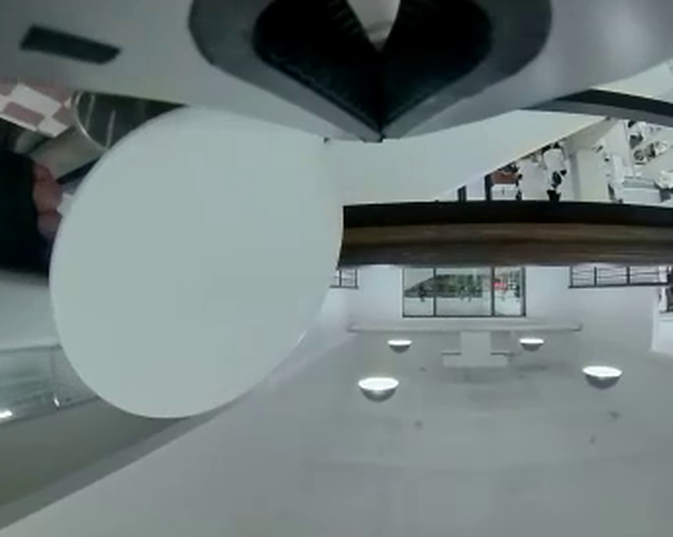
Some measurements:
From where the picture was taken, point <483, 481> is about 9.0 feet away.
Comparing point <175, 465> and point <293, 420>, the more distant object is point <293, 420>.
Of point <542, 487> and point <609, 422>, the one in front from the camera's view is point <542, 487>.
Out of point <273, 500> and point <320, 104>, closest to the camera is point <320, 104>.
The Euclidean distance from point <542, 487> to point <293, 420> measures 10.8 feet.
